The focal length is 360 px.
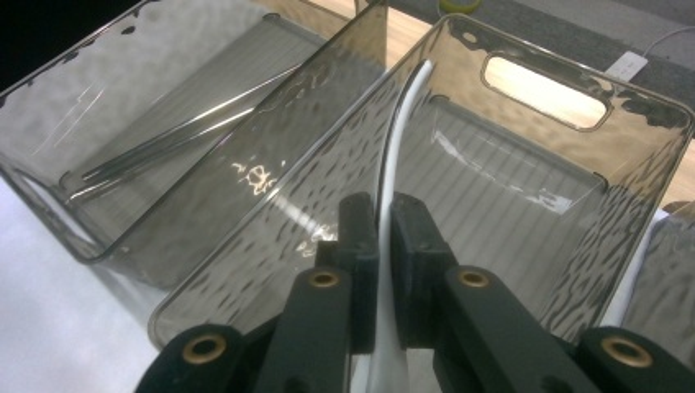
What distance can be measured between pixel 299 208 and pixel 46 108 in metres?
0.203

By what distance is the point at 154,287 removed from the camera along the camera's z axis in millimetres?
227

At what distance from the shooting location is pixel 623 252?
0.163 m

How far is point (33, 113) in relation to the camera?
248 mm

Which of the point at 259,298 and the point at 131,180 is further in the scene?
the point at 131,180

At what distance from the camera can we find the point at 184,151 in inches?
11.50

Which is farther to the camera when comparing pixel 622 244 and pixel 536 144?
pixel 536 144

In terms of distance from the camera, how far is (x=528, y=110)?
259 millimetres

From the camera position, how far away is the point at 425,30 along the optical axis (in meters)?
0.340

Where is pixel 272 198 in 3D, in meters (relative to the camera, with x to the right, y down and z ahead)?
(-0.038, 0.001, 0.184)

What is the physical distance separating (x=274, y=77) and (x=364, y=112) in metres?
0.143

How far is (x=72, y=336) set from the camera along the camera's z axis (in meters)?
0.231

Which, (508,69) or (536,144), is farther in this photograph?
(536,144)

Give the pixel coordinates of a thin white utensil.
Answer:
(400,123)

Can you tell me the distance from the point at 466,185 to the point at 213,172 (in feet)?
0.572

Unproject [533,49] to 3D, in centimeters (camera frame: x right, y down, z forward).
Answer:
(11.7, -9.2, 22.2)

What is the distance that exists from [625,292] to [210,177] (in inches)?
10.33

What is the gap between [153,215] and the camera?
18.6cm
